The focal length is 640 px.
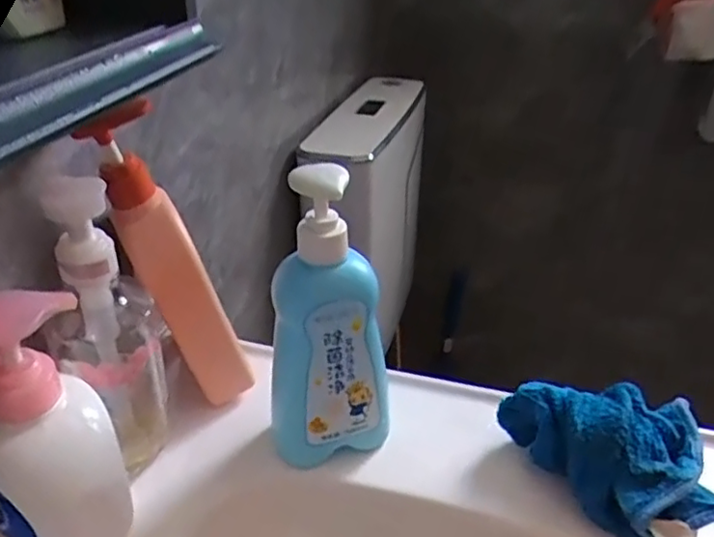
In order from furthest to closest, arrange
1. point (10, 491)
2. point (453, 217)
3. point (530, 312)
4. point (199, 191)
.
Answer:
point (530, 312) → point (453, 217) → point (199, 191) → point (10, 491)

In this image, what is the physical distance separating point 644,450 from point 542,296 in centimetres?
114.3

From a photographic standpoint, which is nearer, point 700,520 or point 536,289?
point 700,520

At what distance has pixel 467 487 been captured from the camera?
436 mm

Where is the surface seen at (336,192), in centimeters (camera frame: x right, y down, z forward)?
(-1.1, -4.2, 35.4)

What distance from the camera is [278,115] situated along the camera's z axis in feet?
2.486

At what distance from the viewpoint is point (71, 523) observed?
339 millimetres

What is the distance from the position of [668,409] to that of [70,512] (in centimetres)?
37.6

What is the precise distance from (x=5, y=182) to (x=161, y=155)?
16.3cm

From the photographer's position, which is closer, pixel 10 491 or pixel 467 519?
pixel 10 491

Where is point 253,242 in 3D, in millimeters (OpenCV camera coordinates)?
(-115, -28, 711)

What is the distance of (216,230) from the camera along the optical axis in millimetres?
647

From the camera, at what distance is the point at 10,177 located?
1.250 feet

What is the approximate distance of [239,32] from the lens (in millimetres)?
639

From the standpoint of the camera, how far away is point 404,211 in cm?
105.8

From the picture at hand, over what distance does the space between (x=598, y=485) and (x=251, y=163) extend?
1.535ft

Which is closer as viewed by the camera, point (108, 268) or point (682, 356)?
point (108, 268)

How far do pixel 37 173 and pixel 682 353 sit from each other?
4.439 feet

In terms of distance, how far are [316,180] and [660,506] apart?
27.2 cm

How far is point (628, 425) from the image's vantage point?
1.303 feet

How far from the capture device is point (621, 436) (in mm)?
393

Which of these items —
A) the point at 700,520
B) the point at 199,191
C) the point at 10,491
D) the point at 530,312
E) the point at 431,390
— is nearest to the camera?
the point at 10,491

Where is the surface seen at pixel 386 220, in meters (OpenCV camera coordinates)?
(0.049, -0.080, 1.070)
